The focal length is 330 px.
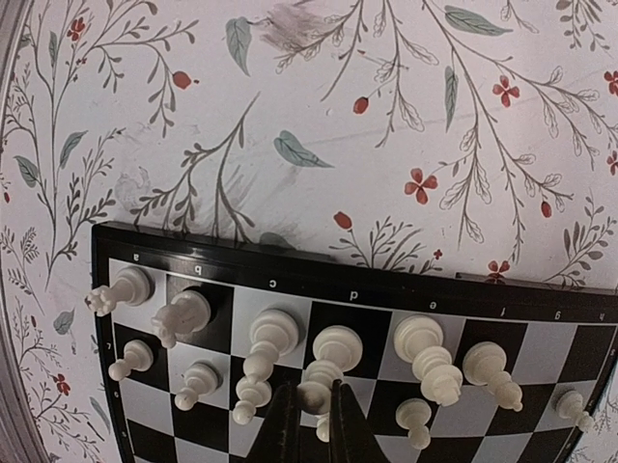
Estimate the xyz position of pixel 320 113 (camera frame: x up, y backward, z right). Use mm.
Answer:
(49, -132, 4)

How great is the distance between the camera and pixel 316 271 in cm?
12.4

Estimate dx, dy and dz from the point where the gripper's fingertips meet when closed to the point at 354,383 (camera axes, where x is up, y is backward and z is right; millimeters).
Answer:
(-13, -34, 17)

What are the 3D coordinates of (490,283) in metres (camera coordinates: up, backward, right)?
(-0.022, -0.118, 0.072)

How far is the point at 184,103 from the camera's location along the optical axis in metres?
0.14

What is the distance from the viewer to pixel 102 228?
133mm

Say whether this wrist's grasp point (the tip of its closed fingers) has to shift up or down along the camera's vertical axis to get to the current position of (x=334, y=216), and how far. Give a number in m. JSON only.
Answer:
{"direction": "up", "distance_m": 0.058}

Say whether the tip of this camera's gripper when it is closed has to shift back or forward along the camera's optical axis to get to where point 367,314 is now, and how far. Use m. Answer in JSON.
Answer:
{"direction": "forward", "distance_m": 0.030}

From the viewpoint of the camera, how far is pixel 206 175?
5.53 inches

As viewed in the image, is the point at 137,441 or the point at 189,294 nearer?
the point at 189,294

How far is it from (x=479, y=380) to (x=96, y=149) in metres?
0.21

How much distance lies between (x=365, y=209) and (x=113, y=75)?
14.6cm

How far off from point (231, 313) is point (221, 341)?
0.048 ft

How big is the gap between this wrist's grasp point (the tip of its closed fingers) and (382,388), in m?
0.05

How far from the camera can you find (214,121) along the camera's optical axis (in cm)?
13.7

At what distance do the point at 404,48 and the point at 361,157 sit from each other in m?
0.05

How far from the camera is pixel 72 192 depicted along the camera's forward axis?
150mm

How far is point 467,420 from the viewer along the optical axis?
4.90 inches

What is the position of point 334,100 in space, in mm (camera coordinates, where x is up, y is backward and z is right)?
(54, -131, 10)

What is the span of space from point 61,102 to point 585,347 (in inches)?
12.27

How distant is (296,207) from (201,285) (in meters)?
0.05

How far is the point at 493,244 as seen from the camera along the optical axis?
5.16 inches

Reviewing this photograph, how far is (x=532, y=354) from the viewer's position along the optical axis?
0.12m

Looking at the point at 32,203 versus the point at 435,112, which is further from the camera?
the point at 32,203

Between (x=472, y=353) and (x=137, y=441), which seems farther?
(x=137, y=441)
